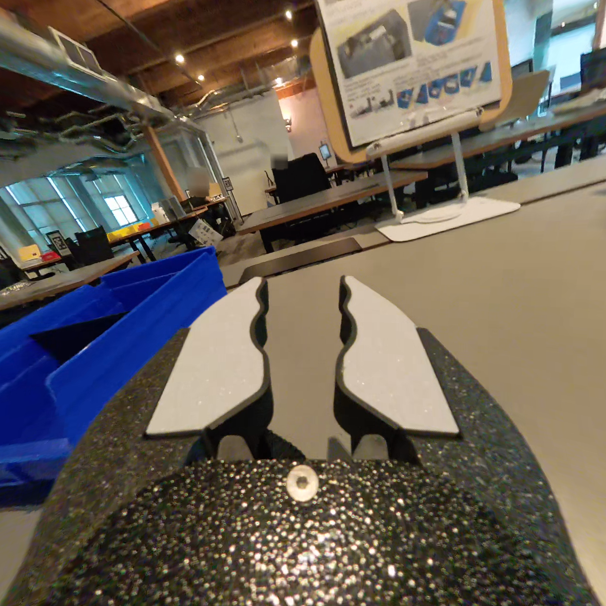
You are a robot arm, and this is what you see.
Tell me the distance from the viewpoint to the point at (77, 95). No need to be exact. Around 471cm.
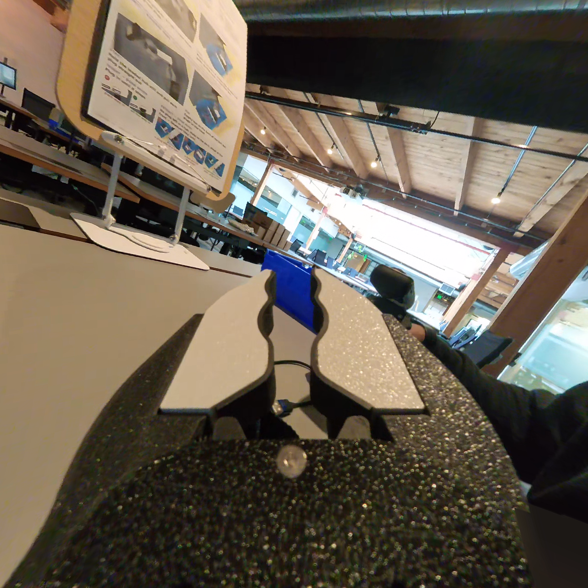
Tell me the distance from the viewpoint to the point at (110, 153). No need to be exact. Around 192cm.
